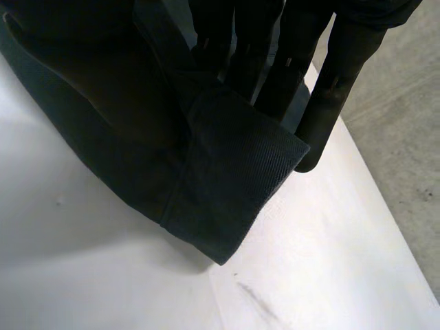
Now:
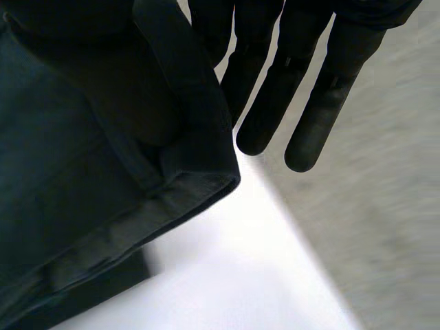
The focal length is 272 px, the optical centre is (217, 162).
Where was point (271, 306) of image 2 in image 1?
[407, 318]
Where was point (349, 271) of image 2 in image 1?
out of view
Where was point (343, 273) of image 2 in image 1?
out of view
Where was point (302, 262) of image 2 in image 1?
[422, 279]
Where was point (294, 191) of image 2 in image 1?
[418, 197]
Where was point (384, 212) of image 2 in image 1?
out of view
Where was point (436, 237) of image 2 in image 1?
out of view
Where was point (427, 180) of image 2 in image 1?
out of view
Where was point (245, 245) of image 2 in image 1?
[376, 242]
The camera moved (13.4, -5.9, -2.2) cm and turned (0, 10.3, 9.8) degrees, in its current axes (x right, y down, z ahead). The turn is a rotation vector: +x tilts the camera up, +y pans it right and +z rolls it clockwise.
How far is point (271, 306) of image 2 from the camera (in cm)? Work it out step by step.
Same point in image 1: (407, 318)
Lens distortion: small
Without the rotation = (407, 318) rotated by (0, -10.3, -9.8) degrees = (362, 275)
Shift in x = 362 - 271 = 91 px
Pixels from centre = 362 - 217 = 145 px
Depth = (focal length * move right - pixels from centre * move ahead) / shift = (272 * 13.4 - 145 * (-2.2)) / 91 = (3644.8 - (-319)) / 91 = 3963.8 / 91 = 43.6 cm
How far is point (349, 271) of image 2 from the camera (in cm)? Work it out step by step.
Same point in image 1: out of view, so can't triangulate
Estimated depth: about 59.5 cm
